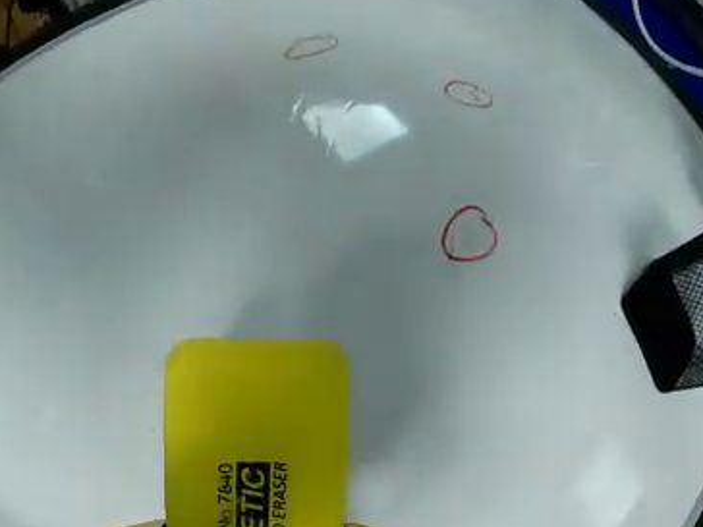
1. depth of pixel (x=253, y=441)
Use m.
0.08 metres
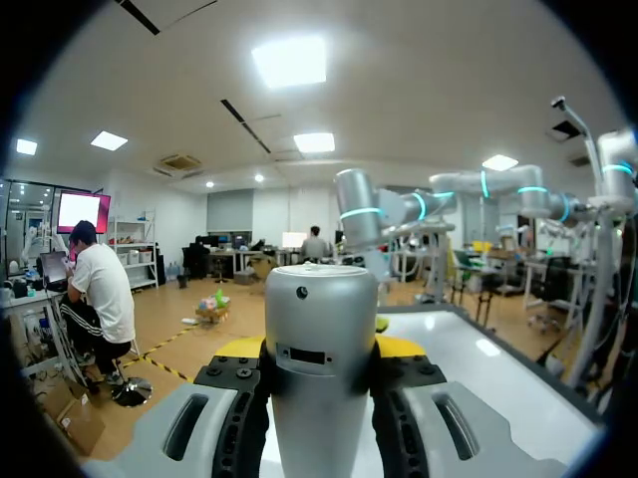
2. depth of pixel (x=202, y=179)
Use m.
4.25 metres
